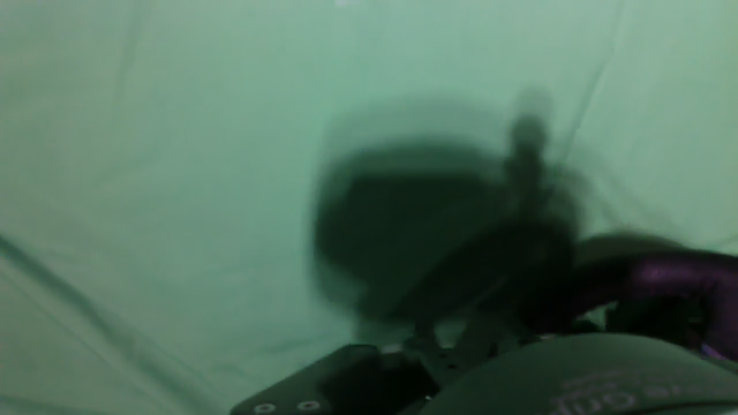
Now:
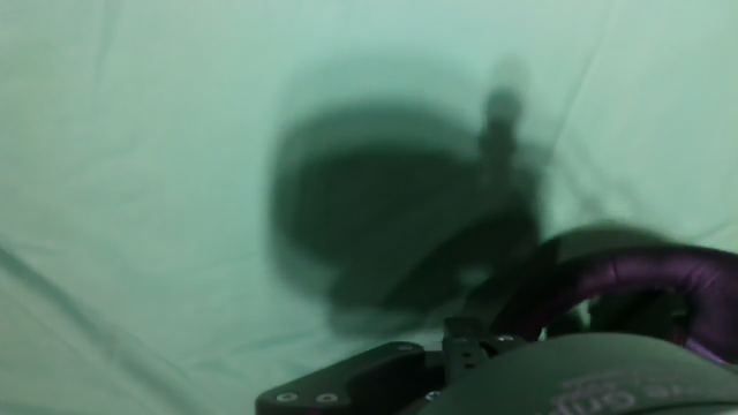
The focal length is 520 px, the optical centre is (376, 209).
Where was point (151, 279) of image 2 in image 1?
[170, 282]
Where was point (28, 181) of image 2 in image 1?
[53, 185]
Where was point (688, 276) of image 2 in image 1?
[704, 282]
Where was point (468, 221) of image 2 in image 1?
[482, 228]
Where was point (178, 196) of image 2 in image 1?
[197, 201]
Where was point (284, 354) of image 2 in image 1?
[298, 359]
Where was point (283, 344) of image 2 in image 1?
[297, 348]
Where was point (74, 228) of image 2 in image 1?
[97, 232]
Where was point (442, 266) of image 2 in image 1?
[456, 273]
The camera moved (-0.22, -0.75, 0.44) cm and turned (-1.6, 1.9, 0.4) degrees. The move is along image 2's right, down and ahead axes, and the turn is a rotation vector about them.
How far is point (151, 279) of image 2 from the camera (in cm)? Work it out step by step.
Same point in image 1: (170, 282)
Lens distortion: small
Corrected for the turn = (170, 282) rotated by (1.6, -1.9, -0.4) degrees = (151, 270)
Parallax in y = 270 − 279 = -9 px, too small to triangulate
Depth ≈ 43.0 cm
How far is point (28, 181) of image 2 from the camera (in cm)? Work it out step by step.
Same point in image 1: (53, 185)
Lens distortion: small
Corrected for the turn = (53, 185) rotated by (1.6, -1.9, -0.4) degrees = (28, 172)
Parallax in y = 172 − 181 = -9 px, too small to triangulate
Depth ≈ 40.3 cm
